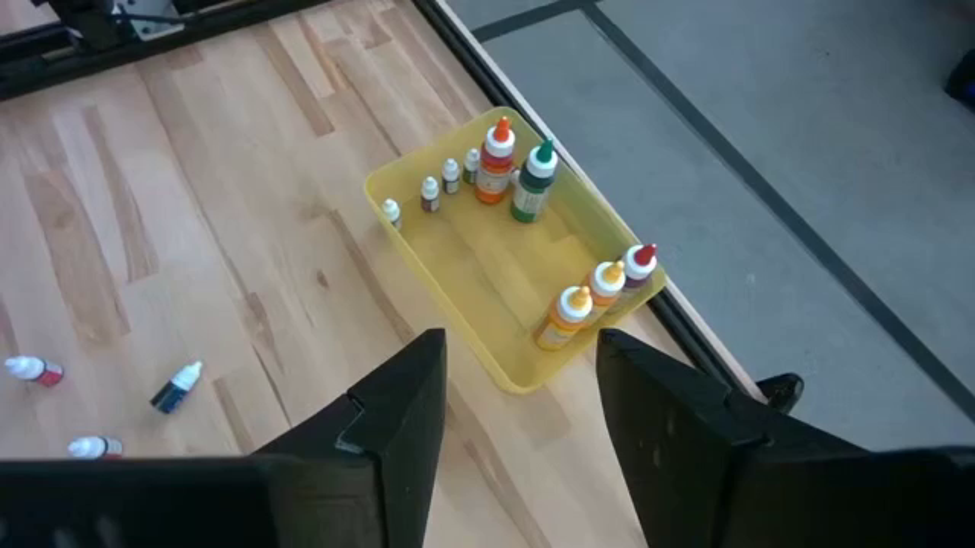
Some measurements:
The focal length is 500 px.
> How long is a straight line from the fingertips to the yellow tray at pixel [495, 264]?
approx. 41.6 centimetres
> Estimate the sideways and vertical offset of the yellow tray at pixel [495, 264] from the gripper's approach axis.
0.1 centimetres right / 12.3 centimetres down
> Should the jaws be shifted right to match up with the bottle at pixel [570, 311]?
yes
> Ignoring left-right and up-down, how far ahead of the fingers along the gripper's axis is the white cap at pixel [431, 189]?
approx. 40.9 centimetres
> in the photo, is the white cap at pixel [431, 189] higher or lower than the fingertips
higher
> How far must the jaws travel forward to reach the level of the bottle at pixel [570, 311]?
approx. 27.1 centimetres
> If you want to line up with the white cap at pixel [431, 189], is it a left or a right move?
left
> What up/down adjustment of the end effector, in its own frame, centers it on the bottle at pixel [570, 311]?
11.8 centimetres down
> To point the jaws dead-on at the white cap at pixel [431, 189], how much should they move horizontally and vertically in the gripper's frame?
6.4 centimetres left / 4.6 centimetres down
